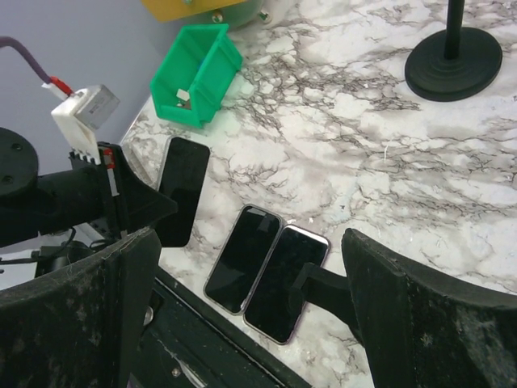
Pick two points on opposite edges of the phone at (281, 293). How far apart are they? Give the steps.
Real size ≈ 14.4 cm
Opposite edges: (263, 334), (309, 232)
Size in the image = √((309 − 263)² + (334 − 232)²) = 112 px
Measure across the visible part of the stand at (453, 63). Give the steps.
Real size ≈ 10.8 cm
Opposite edges: (428, 98), (478, 30)
Size in the image = √((478 − 428)² + (98 − 30)²) = 84 px
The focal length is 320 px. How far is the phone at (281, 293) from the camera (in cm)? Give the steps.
Depth = focal length × real size ÷ size in the image = 320 × 14.4 ÷ 112 = 41.1 cm
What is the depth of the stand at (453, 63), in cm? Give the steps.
Depth = focal length × real size ÷ size in the image = 320 × 10.8 ÷ 84 = 41.1 cm
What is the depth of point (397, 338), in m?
0.089
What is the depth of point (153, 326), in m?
0.486
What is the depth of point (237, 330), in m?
0.429
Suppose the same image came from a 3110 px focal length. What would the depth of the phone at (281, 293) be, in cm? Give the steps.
Depth = focal length × real size ÷ size in the image = 3110 × 14.4 ÷ 112 = 399.9 cm
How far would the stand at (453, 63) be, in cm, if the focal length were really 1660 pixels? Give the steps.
Depth = focal length × real size ÷ size in the image = 1660 × 10.8 ÷ 84 = 213.4 cm
